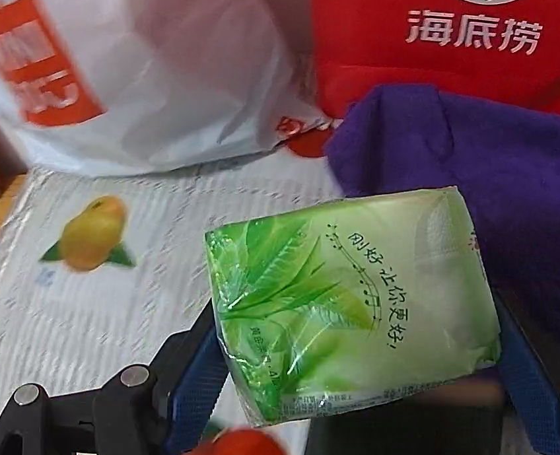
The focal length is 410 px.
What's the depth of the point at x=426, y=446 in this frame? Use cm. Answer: 13.3 cm
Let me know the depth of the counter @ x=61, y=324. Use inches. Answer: 9.8 in
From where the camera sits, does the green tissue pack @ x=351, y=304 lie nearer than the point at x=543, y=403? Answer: No
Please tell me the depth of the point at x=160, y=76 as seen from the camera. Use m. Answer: 0.209 m
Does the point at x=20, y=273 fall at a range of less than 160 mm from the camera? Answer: No
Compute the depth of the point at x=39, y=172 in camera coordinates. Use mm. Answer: 333 mm
